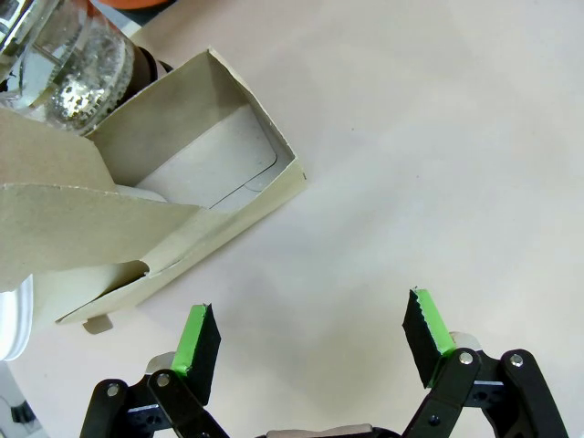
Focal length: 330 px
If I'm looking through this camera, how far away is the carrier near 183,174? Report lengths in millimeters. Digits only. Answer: 258
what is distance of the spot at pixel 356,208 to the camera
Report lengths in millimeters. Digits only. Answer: 238
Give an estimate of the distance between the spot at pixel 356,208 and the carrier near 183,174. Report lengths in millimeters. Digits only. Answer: 139
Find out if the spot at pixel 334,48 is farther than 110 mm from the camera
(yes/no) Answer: yes
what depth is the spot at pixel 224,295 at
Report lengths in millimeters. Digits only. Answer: 249
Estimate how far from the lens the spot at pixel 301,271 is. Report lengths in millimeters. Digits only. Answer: 242
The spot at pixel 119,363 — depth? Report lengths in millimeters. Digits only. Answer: 260
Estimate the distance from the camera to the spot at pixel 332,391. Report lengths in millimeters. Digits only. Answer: 233
